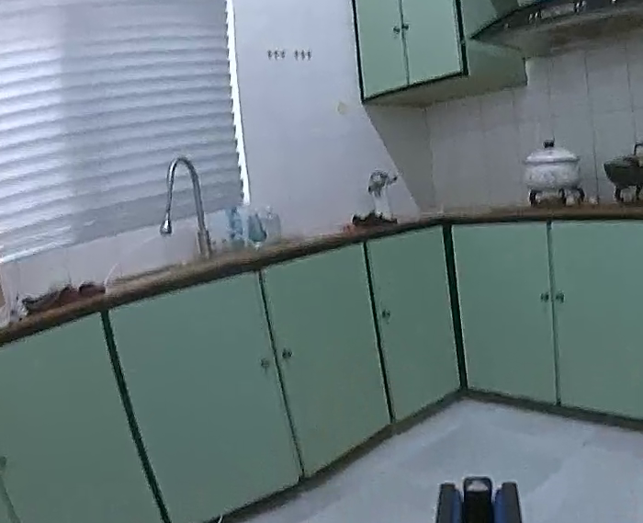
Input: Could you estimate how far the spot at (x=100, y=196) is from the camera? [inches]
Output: Somewhere near 77.5in.
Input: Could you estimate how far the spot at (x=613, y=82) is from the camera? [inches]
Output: Somewhere near 80.9in.
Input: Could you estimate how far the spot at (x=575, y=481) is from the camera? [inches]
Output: Somewhere near 57.8in.
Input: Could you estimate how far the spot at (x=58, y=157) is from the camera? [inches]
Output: Somewhere near 73.8in.
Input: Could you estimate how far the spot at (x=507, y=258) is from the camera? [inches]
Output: Somewhere near 79.5in.
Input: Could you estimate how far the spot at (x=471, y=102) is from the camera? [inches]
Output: Somewhere near 105.3in.
